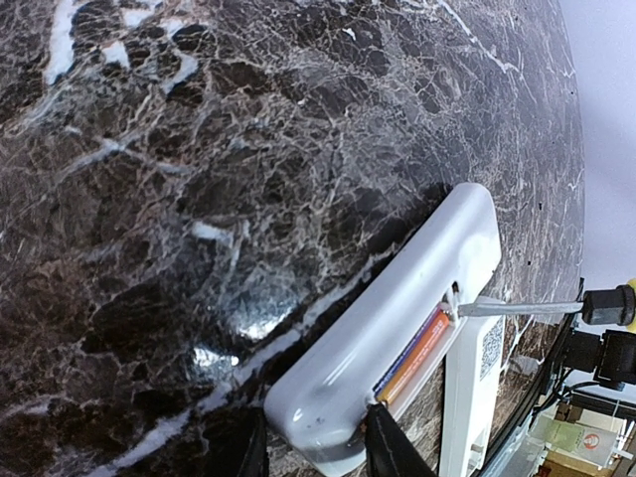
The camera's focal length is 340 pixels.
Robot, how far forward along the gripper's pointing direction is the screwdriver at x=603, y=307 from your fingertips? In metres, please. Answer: Roughly 0.006 metres.
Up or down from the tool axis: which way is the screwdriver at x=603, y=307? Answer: Up.
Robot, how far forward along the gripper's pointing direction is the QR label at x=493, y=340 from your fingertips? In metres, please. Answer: Roughly 0.055 metres.
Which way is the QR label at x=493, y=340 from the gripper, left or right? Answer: Right.
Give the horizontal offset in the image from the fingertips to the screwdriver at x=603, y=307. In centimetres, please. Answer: 9.9 centimetres right.
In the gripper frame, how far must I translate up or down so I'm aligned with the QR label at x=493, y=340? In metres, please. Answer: 0.021 metres down.
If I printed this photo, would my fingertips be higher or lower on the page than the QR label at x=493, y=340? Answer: Lower.
